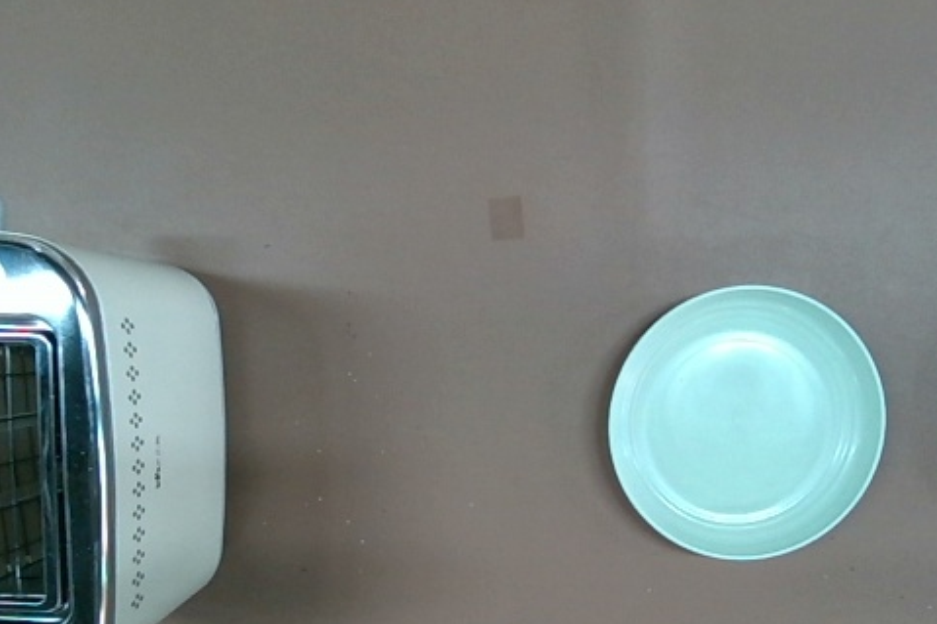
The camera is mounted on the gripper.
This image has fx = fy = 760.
Estimate the pale green plate's real width, not how big it looks in the image. (in meters) Roughly is fine. Use a full sentence. The span of the pale green plate from edge to edge is 0.20 metres.
What's farther from the viewpoint: the pale green plate or the toaster? Use a full sentence. Looking at the pale green plate and the toaster, the one further back is the pale green plate.
Determine the distance from the toaster located at column 77, row 360 to the pale green plate located at column 746, row 405. (in meters) Roughly is fine. Use a full sentence. Between the toaster located at column 77, row 360 and the pale green plate located at column 746, row 405, the distance is 0.43 metres.
